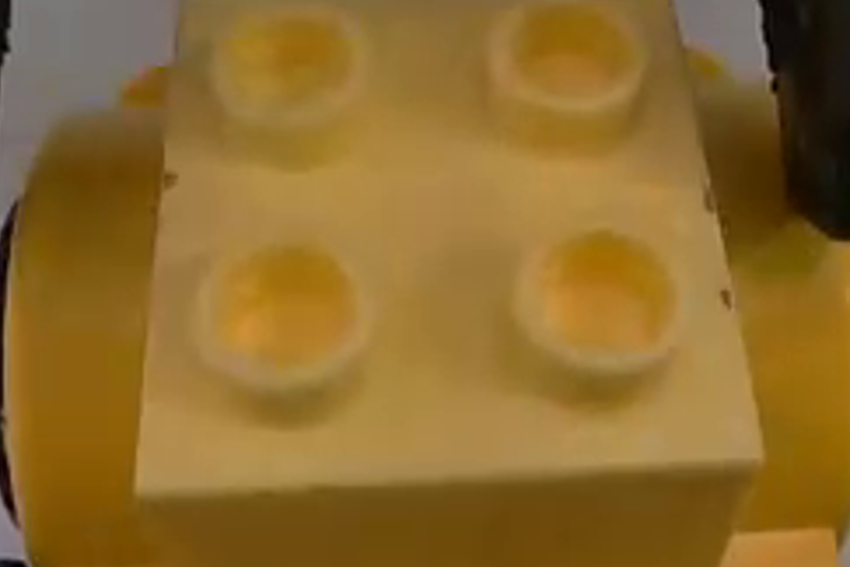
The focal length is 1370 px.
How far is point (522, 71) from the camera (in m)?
0.081
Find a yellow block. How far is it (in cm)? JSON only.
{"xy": [449, 365], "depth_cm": 7.1}
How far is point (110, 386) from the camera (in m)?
0.084
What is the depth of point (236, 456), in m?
0.068
